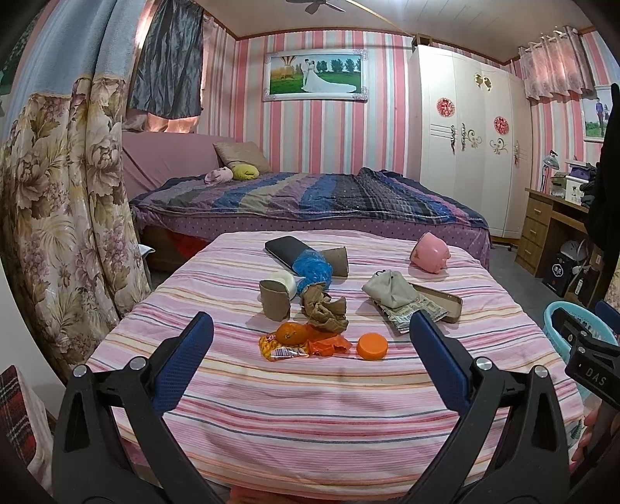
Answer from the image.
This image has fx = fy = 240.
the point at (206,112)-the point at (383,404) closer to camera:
the point at (383,404)
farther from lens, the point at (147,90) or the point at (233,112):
the point at (233,112)
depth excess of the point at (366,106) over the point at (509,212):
0.49 m
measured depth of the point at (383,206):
1.08 m
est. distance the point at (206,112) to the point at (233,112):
0.63 m
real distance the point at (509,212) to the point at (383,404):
2.97 m
